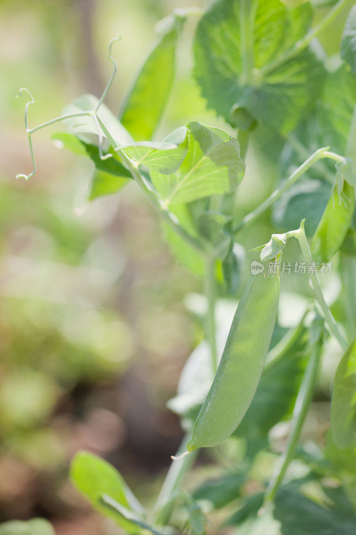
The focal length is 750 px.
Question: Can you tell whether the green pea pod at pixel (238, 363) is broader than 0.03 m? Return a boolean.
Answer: False

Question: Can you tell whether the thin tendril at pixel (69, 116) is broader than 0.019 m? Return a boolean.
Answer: True

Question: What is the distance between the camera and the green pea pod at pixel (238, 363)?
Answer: Approximately 0.295 m.

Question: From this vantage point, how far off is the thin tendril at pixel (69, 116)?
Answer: Approximately 0.305 m.

